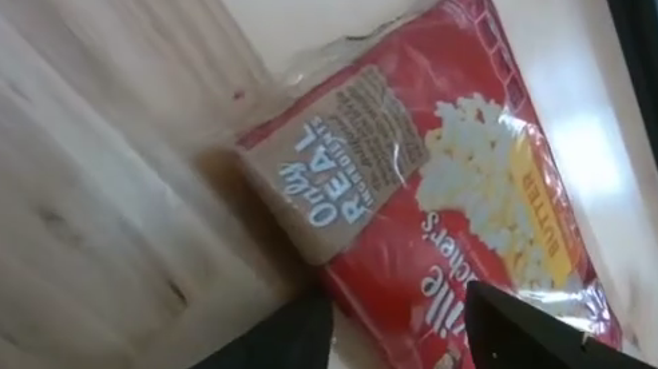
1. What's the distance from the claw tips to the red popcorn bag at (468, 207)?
~1.1 inches
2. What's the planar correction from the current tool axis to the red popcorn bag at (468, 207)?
0.7 inches right, 0.8 inches up
